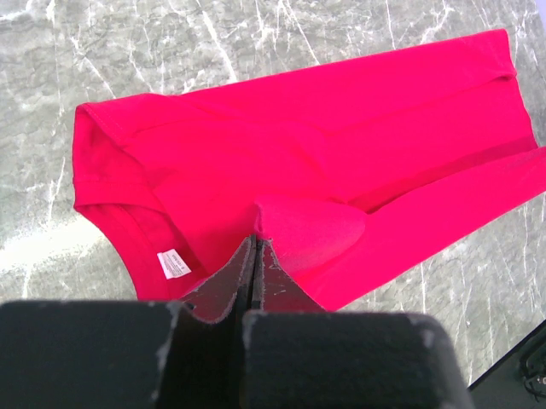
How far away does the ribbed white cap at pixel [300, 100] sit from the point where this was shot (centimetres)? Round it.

Not visible

